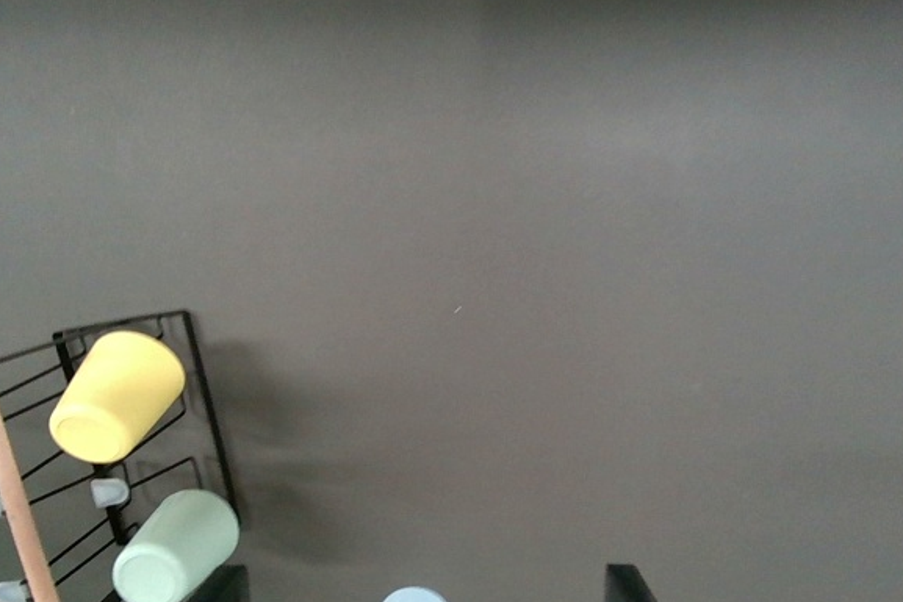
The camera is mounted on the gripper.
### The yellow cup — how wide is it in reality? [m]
about 0.067 metres

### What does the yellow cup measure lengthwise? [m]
about 0.106 metres

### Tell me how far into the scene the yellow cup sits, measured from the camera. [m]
about 0.456 metres

